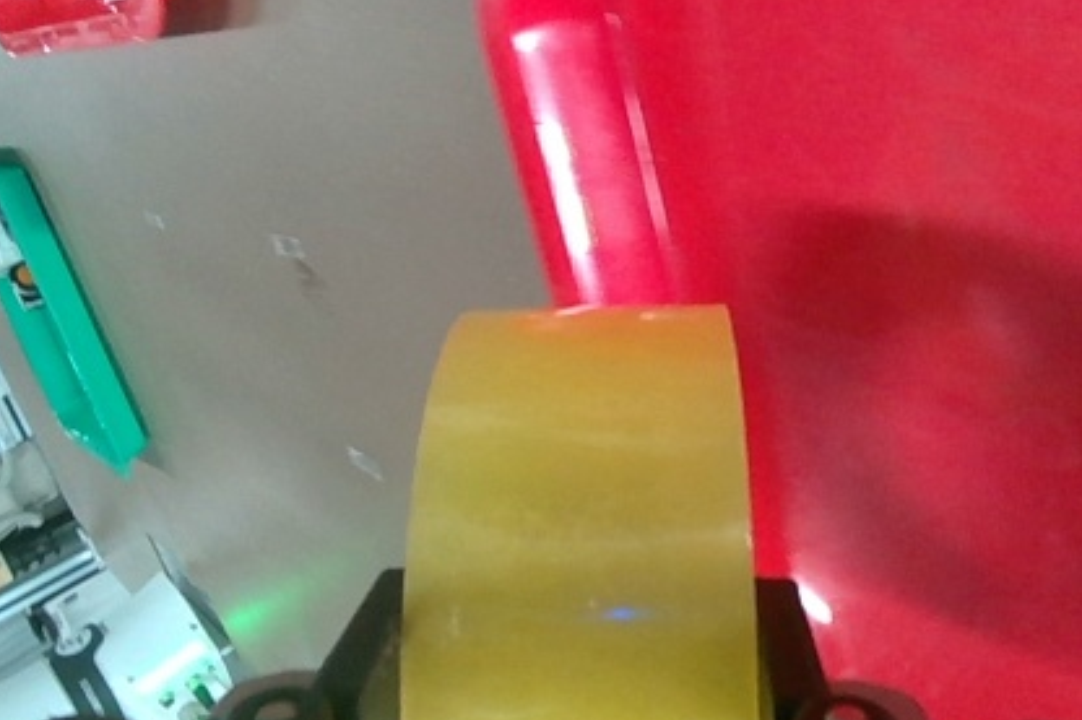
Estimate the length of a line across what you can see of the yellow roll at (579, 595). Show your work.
Physical size ≈ 4.8 cm
Edge pixels: (404, 595), (752, 595)
Size in pixels = 752 − 404 = 348 px
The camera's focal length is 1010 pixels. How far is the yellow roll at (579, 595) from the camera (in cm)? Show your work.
Depth = focal length × physical size ÷ size in pixels = 1010 × 4.8 ÷ 348 = 13.9 cm
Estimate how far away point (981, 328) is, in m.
0.226
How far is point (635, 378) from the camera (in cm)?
15.5
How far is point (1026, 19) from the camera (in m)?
0.190
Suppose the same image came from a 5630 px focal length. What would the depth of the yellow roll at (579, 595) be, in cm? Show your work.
Depth = focal length × physical size ÷ size in pixels = 5630 × 4.8 ÷ 348 = 77.7 cm
